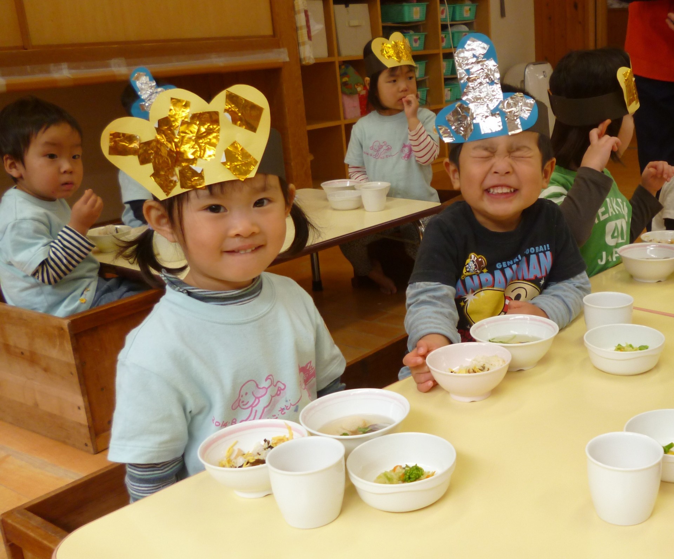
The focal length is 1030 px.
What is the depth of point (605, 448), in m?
0.904
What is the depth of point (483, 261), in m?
1.414
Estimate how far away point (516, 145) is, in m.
1.358
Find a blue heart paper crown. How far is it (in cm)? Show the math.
Location: (485, 99)
Opposite edges: (457, 48), (507, 134)
Size in pixels = √((507 − 457)² + (134 − 48)²) = 99 px
Real size ≈ 12.8 cm
Depth = focal length × real size / size in pixels = 1030 × 12.8 / 99 = 133.2 cm
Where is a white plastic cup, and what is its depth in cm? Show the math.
Location: (308, 480)
Opposite edges: (306, 437), (310, 527)
Size in pixels = √((310 − 306)² + (527 − 437)²) = 90 px
Real size ≈ 7.8 cm
Depth = focal length × real size / size in pixels = 1030 × 7.8 / 90 = 89.3 cm
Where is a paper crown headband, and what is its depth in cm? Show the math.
Location: (191, 141)
Opposite edges: (107, 157), (269, 125)
Size in pixels = √((269 − 107)² + (157 − 125)²) = 165 px
Real size ≈ 17.4 cm
Depth = focal length × real size / size in pixels = 1030 × 17.4 / 165 = 108.6 cm
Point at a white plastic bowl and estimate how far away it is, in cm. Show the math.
Location: (244, 442)
Opposite edges: (213, 477), (293, 421)
Size in pixels = √((293 − 213)² + (477 − 421)²) = 98 px
Real size ≈ 9.2 cm
Depth = focal length × real size / size in pixels = 1030 × 9.2 / 98 = 96.7 cm
